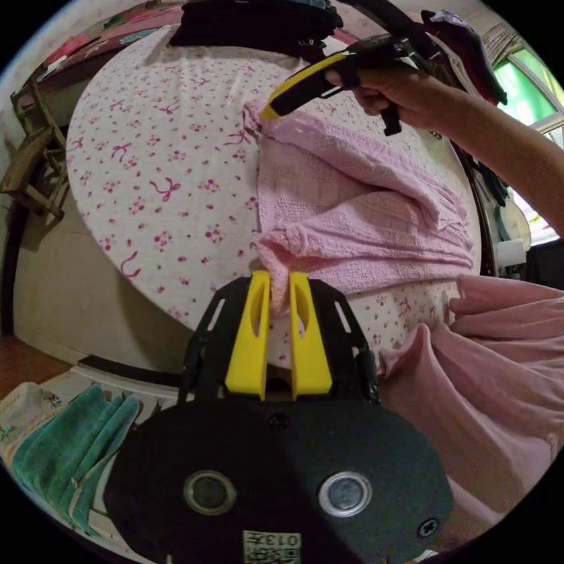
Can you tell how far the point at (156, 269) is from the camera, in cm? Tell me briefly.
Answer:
Maybe 17.3 cm.
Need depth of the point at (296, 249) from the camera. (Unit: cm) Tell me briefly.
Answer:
19.9 cm or so.
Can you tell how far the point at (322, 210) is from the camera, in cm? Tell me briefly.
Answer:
Roughly 24.3 cm from the viewpoint.
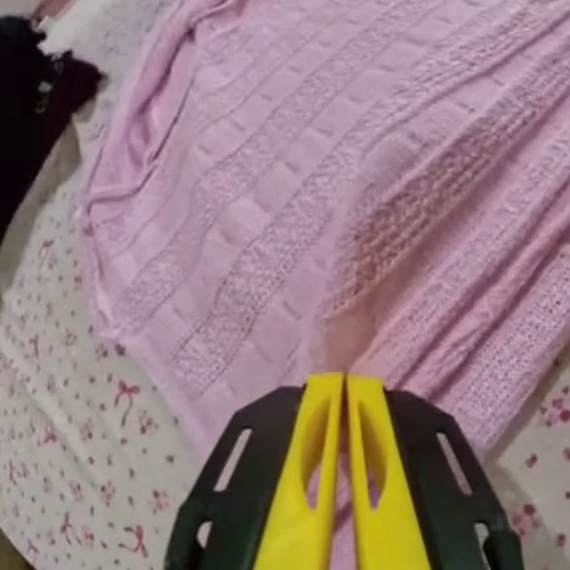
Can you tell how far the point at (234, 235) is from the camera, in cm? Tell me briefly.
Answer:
Maybe 27.5 cm.
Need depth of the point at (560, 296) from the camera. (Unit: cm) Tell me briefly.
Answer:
16.3 cm or so.
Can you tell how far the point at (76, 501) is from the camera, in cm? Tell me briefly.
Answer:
Roughly 29.6 cm from the viewpoint.
